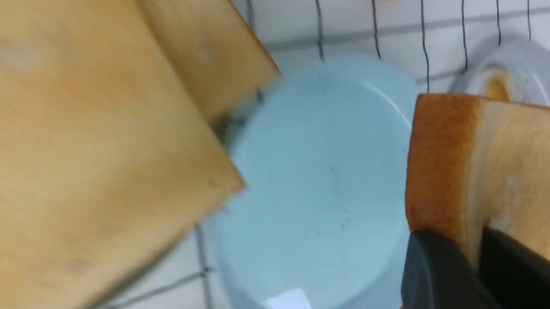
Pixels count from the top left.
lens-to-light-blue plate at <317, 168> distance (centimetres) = 28.2
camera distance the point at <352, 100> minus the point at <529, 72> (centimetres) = -11.3
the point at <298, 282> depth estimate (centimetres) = 27.9
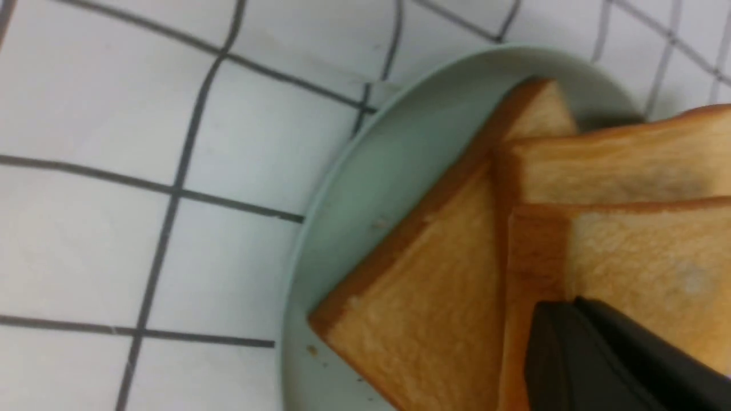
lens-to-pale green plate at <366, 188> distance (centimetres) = 16.9
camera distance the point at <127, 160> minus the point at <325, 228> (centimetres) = -2.9
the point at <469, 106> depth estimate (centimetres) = 18.2
